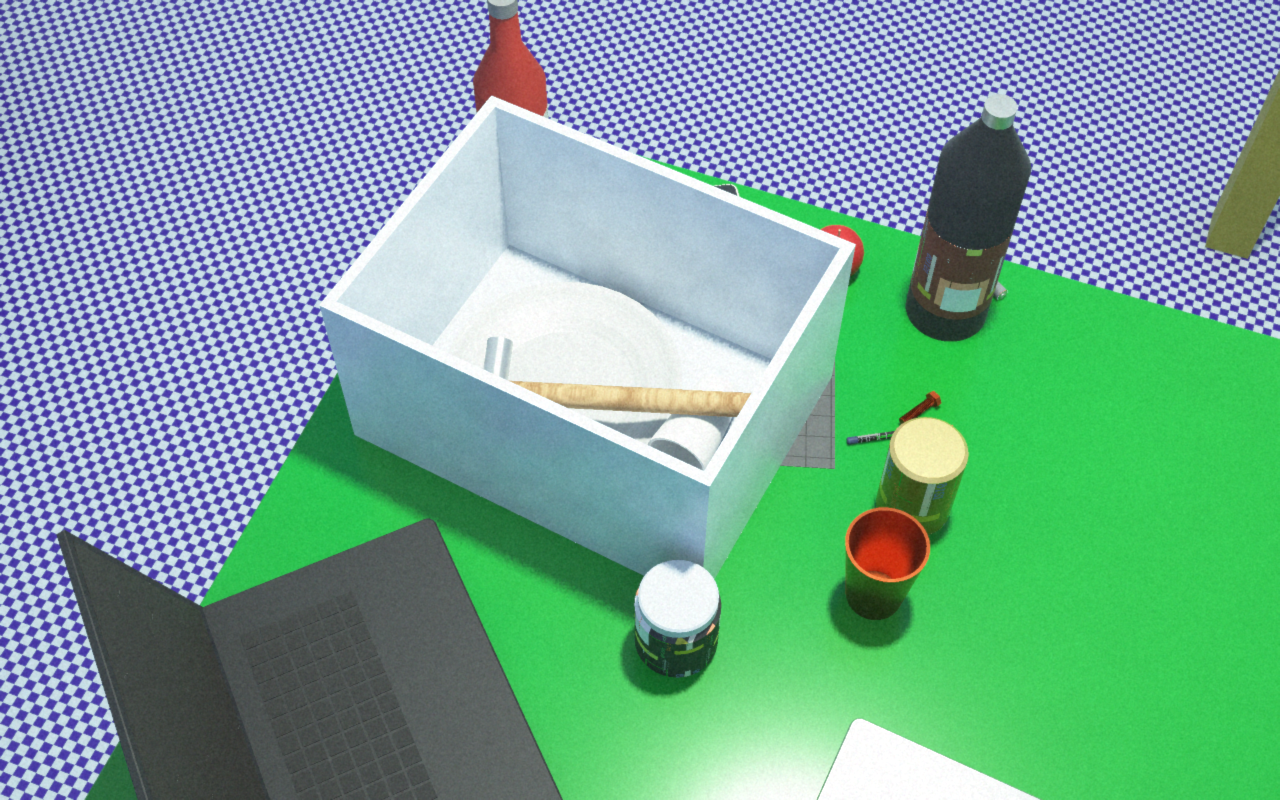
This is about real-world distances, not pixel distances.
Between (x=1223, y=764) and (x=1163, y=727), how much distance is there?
60mm

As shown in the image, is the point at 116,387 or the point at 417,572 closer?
the point at 417,572

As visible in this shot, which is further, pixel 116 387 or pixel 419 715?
pixel 116 387

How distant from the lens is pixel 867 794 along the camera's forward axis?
4.648 feet

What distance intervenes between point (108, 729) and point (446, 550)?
1.08 m

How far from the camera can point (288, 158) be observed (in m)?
3.01

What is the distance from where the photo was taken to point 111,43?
3.18m

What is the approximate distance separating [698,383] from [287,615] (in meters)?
0.46

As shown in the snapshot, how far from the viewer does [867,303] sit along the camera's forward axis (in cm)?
173.5

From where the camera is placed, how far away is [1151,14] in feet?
10.62

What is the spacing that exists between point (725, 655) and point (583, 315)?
414mm

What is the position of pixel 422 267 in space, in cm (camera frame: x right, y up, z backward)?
(-21.7, 13.2, -159.5)

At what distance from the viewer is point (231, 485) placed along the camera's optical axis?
8.574 ft

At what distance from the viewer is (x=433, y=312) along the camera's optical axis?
5.461 feet

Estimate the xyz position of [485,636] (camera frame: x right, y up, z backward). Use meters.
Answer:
(-0.145, -0.222, -1.501)

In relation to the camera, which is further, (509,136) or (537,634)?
(509,136)

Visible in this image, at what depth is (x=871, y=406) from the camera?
1.66m
